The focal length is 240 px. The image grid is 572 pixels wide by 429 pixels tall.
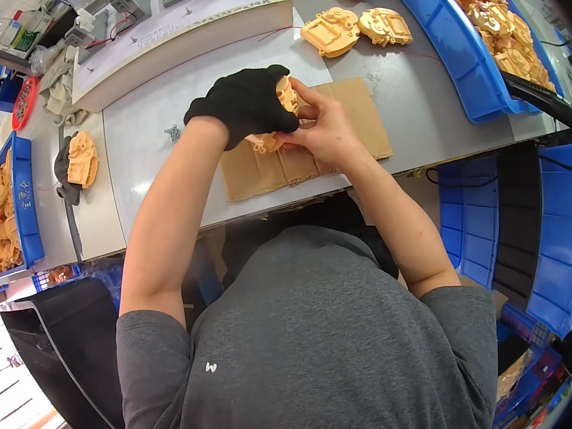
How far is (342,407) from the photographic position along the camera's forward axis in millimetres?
121

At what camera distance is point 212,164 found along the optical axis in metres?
0.195

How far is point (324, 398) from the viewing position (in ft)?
0.423

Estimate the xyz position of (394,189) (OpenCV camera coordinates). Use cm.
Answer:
(12.3, -2.8, 24.7)

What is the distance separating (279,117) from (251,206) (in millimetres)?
137

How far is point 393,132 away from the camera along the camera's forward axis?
315 millimetres

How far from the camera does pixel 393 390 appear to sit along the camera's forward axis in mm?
126

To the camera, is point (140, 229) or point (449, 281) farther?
point (449, 281)

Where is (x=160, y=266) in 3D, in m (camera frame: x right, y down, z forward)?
(-0.113, 0.047, 0.190)

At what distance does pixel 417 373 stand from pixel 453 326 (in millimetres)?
81

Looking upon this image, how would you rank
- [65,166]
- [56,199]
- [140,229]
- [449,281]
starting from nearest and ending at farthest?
[140,229] < [449,281] < [65,166] < [56,199]

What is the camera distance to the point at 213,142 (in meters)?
0.186

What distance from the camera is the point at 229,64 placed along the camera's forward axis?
308mm

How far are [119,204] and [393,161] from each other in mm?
445

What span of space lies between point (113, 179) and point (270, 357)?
37.1cm

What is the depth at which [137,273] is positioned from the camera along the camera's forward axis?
185mm

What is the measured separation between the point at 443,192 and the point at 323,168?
3.262 ft

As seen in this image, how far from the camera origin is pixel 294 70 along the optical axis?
1.001 ft

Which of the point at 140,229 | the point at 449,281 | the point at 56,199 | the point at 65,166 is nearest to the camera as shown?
the point at 140,229

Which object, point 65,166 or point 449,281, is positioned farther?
point 65,166

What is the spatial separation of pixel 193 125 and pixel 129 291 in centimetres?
17.3

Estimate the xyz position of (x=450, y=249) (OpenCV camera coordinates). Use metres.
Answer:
(0.855, 0.173, 0.995)

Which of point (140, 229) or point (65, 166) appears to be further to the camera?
point (65, 166)
